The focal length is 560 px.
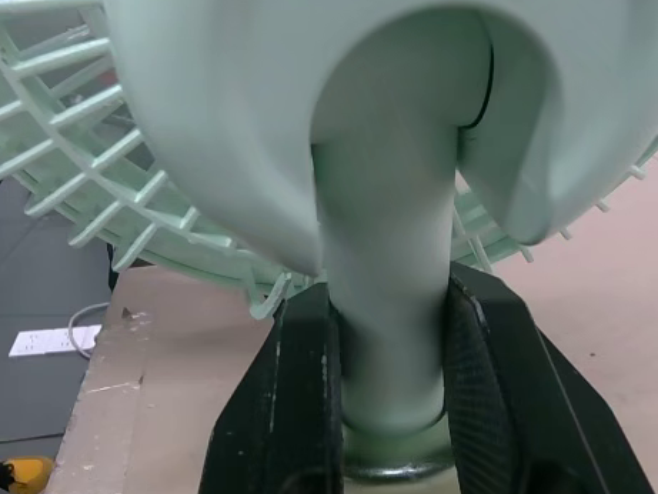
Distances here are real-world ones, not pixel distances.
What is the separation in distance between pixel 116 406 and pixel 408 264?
0.19 meters

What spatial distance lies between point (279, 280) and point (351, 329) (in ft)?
0.09

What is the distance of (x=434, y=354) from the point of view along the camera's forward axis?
3.41 inches

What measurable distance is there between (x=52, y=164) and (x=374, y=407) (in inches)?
2.41

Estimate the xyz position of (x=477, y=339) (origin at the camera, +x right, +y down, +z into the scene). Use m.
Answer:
(0.018, 0.011, 0.069)

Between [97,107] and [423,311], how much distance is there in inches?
2.17

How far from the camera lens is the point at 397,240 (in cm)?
7.1

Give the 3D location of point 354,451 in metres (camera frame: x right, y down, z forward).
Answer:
(0.004, 0.034, 0.094)

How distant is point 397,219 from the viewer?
0.226ft

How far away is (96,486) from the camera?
19.8 cm

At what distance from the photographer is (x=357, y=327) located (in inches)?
3.20

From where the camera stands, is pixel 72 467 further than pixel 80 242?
Yes

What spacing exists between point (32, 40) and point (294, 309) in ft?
0.17

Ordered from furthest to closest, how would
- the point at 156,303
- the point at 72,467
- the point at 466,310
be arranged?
the point at 156,303
the point at 72,467
the point at 466,310

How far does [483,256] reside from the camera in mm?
108

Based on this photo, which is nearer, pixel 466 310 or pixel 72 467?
pixel 466 310

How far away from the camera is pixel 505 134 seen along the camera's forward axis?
0.197 feet

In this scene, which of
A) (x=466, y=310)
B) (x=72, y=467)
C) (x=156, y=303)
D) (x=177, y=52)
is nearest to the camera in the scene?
(x=177, y=52)

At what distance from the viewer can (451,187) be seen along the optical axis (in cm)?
7.1

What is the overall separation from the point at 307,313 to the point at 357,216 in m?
0.02

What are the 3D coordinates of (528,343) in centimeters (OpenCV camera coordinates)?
(2.4, 1.2, 6.7)

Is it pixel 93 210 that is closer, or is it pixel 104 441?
pixel 93 210

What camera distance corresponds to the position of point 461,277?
0.08 meters
